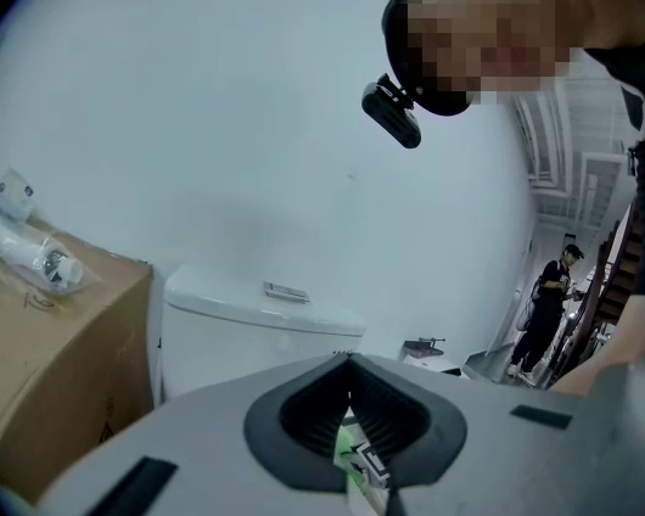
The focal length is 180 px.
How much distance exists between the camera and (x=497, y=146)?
79.5 centimetres

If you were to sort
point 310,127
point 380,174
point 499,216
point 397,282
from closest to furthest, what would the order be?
point 310,127, point 380,174, point 397,282, point 499,216

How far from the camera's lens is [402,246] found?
1.998 ft

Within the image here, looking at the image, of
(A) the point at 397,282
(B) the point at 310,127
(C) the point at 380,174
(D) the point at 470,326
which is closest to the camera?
(B) the point at 310,127

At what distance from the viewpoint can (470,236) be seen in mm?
798

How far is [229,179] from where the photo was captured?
1.229ft

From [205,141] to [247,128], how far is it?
9.8cm

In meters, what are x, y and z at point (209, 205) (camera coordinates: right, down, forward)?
(-0.248, -0.117, 0.370)

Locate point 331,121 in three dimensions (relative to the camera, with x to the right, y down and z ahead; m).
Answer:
(0.017, -0.364, 0.426)

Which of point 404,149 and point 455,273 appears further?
point 455,273

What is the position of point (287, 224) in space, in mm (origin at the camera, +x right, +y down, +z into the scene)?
(-86, -82, 448)

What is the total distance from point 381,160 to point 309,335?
51.9 cm

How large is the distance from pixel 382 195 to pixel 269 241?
14.22 inches

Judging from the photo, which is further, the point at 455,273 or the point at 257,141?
the point at 455,273

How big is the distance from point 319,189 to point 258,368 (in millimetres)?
415

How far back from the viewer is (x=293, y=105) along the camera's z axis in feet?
1.255

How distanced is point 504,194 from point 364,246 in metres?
1.332

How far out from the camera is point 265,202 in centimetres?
41.7

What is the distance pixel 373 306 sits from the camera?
61.7 cm

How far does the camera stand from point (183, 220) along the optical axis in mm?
354

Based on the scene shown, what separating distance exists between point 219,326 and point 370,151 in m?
0.557

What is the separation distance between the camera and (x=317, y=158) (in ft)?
1.436

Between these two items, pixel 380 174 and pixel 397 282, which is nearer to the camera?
pixel 380 174
